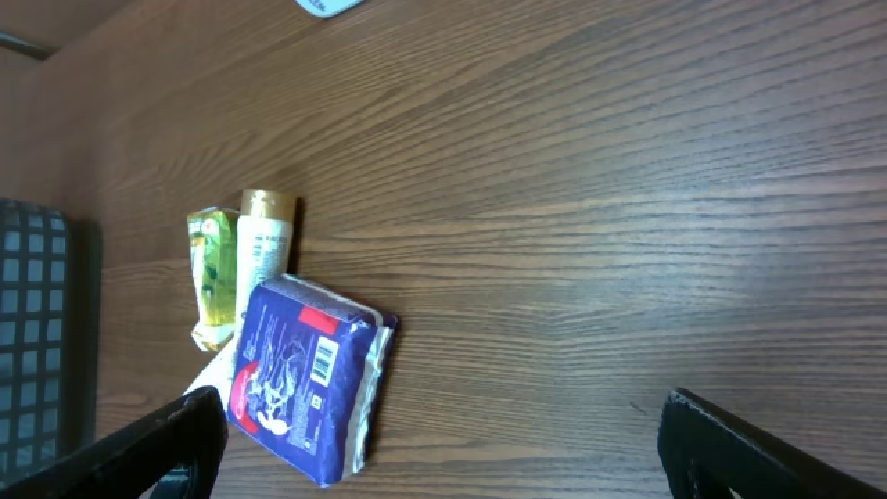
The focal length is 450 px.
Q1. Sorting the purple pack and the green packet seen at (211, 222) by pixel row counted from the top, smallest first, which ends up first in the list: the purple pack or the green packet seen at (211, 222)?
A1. the green packet

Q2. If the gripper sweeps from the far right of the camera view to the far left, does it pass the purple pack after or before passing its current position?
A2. after

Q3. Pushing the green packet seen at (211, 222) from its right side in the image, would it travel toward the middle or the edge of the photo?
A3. the edge

